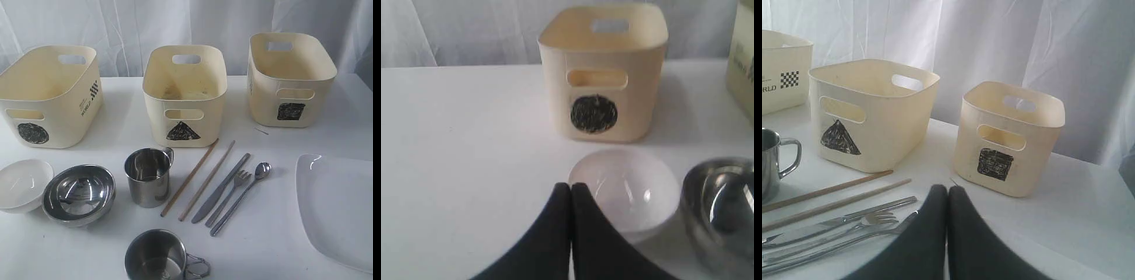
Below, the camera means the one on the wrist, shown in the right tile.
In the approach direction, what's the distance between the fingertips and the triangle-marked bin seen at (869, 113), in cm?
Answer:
approximately 33.2 cm
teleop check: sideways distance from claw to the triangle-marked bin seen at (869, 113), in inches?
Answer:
left 4.7 in
